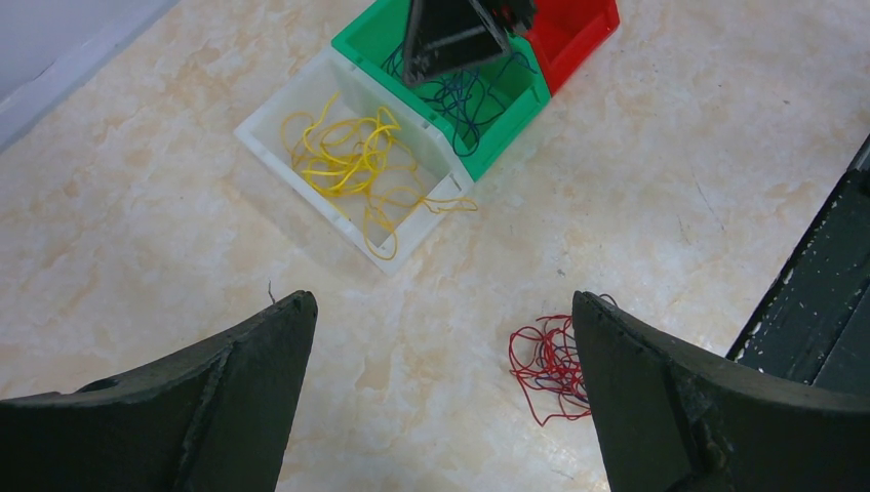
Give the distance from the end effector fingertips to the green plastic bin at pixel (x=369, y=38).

369 millimetres

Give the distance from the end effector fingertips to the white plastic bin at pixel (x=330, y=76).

340 millimetres

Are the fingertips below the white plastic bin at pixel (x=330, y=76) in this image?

yes

